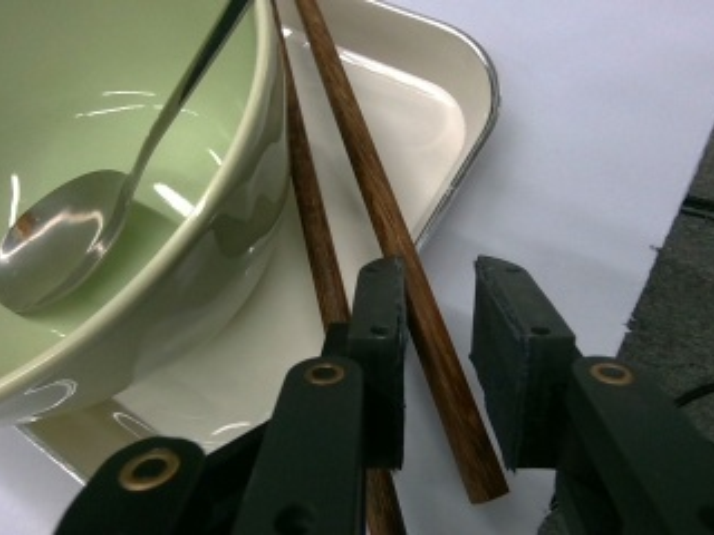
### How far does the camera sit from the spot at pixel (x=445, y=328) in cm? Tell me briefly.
I'd estimate 10.0 centimetres.

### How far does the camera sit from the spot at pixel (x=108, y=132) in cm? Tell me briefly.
I'd estimate 15.1 centimetres.

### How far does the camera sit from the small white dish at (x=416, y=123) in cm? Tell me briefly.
I'd estimate 15.1 centimetres.

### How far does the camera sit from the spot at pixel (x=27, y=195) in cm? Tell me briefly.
I'd estimate 15.1 centimetres.

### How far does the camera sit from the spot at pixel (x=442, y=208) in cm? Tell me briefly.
I'd estimate 11.0 centimetres.

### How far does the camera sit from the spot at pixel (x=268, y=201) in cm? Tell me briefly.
I'd estimate 9.9 centimetres.

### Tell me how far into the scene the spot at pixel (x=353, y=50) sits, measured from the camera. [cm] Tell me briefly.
Estimated at 16.4 centimetres.

